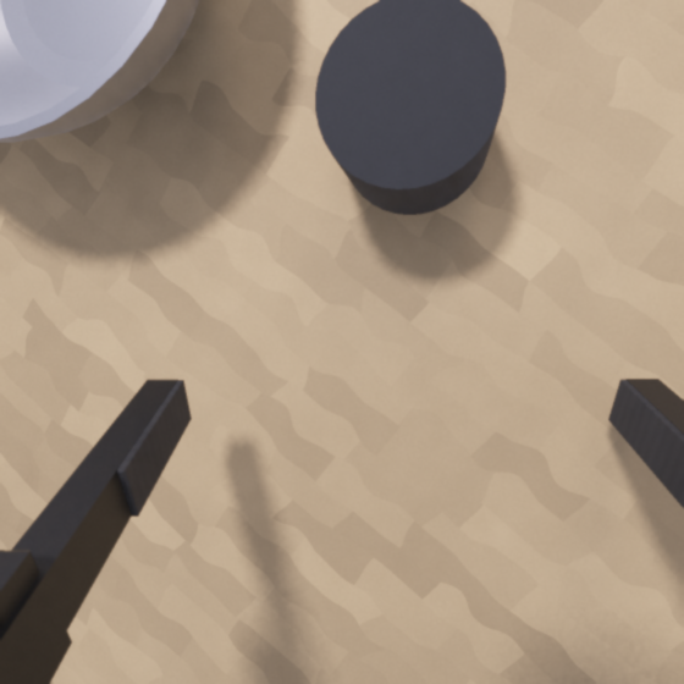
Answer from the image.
Which of the cap at pixel (412, 101) and pixel (567, 396) is at the greater distance from the camera?
Answer: pixel (567, 396)
Guess how far pixel (216, 439) is from the lens. In centimeters, please.
Answer: 14.8
What distance is pixel (396, 314) from the camera at, in centimeters?
Answer: 13.3
How far is pixel (40, 31) from me, looking through this camera, in centimeters?
Answer: 14.6
Measure how far pixel (216, 439) and the cap at pixel (412, 101) are from each other. In centimeters, please.
Answer: 11.4
